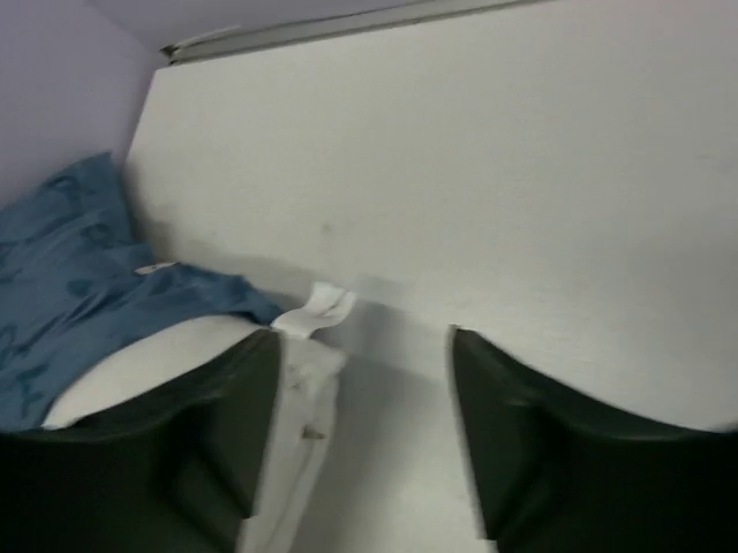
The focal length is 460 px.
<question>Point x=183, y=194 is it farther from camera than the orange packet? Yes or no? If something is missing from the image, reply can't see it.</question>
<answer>can't see it</answer>
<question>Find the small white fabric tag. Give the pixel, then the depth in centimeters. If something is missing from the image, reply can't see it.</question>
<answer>x=317, y=305, 41.1 centimetres</answer>
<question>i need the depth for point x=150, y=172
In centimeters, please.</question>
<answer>69.2 centimetres</answer>
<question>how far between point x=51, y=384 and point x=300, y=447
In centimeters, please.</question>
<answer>23.7 centimetres</answer>
